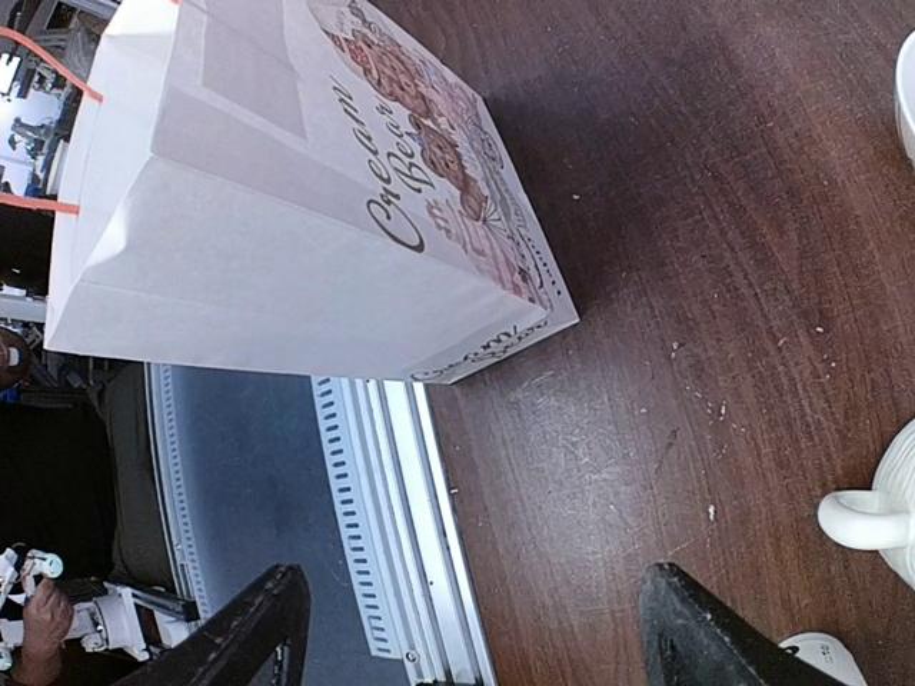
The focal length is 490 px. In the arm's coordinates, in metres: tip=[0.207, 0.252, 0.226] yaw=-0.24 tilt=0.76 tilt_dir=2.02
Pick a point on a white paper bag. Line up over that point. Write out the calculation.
White paper bag: at (296, 192)
Spot straight below the gripper: (656, 469)
Offset right in the image ≈ -0.046 m
Offset up in the image ≈ 0.098 m
Image right, in the arm's axes = (cos(yaw), sin(yaw)) = (cos(-0.24), sin(-0.24)) = (0.971, -0.238)
Image up, in the arm's axes = (-sin(yaw), cos(yaw)) = (0.238, 0.971)
Move = offset right * image right + offset up * image up = -0.046 * (0.971, -0.238) + 0.098 * (0.238, 0.971) = (-0.021, 0.106) m
Target = tip + move = (0.207, 0.252) + (-0.021, 0.106) = (0.186, 0.358) m
Distance to move = sqrt((-0.021)^2 + 0.106^2) = 0.108 m
Lined up before moving (within 0.02 m)? 0.108 >= 0.02, so no
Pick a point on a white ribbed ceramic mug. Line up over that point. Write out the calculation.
White ribbed ceramic mug: at (865, 520)
Spot straight below the gripper: (656, 469)
Offset right in the image ≈ 0.114 m
Offset up in the image ≈ -0.019 m
Image right, in the arm's axes = (cos(yaw), sin(yaw)) = (cos(-0.24), sin(-0.24)) = (0.971, -0.238)
Image up, in the arm's axes = (-sin(yaw), cos(yaw)) = (0.238, 0.971)
Move = offset right * image right + offset up * image up = 0.114 * (0.971, -0.238) + (-0.019) * (0.238, 0.971) = (0.106, -0.046) m
Target = tip + move = (0.207, 0.252) + (0.106, -0.046) = (0.313, 0.206) m
Distance to move = sqrt(0.106^2 + (-0.046)^2) = 0.116 m
Lined up before moving (within 0.02 m)? 0.116 >= 0.02, so no
